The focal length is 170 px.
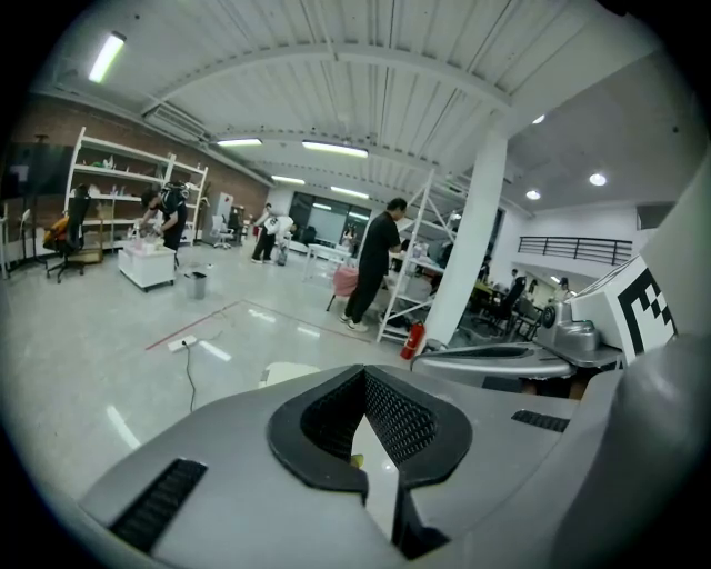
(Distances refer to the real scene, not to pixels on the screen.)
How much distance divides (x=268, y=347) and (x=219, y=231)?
4.06 metres

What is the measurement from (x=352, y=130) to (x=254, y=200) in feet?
14.82

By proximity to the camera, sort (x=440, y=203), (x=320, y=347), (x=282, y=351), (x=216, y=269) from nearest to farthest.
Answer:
(x=282, y=351) < (x=320, y=347) < (x=440, y=203) < (x=216, y=269)

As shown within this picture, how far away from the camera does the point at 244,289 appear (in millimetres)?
2015

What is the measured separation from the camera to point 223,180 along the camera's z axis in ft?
11.39

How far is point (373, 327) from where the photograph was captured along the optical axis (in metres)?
2.17

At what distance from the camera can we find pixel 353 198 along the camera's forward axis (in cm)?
471.9

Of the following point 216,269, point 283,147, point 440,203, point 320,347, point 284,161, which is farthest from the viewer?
point 284,161

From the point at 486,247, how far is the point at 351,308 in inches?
63.76

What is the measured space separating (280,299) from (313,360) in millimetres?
1156

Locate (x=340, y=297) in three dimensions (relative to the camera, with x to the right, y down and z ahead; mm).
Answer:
(-333, 224, 2890)

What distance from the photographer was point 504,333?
8.284 ft

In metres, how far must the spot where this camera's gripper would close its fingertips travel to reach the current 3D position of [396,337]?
1.85

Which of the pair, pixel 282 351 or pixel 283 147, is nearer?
pixel 282 351

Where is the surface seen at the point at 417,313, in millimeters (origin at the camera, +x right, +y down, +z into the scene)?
(802, 414, 2264)

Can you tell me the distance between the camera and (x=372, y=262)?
1802 mm

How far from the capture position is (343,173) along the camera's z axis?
4114 millimetres

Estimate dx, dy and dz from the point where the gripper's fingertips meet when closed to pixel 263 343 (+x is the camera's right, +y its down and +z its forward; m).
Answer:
(-0.804, 0.442, 1.136)

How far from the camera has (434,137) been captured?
184.2cm

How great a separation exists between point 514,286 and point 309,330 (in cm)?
333.8

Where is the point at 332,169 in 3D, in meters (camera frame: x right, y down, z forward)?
(-0.724, -3.089, 3.975)

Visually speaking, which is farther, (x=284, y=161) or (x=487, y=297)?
(x=284, y=161)

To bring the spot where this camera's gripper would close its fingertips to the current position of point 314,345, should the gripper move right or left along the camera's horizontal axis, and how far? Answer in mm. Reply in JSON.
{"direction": "left", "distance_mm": 420}

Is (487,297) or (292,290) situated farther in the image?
(487,297)

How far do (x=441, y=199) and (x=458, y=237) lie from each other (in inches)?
26.34

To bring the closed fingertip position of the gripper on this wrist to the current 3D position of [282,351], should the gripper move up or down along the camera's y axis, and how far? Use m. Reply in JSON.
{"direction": "down", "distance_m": 0.496}

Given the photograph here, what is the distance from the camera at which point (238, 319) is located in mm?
1406
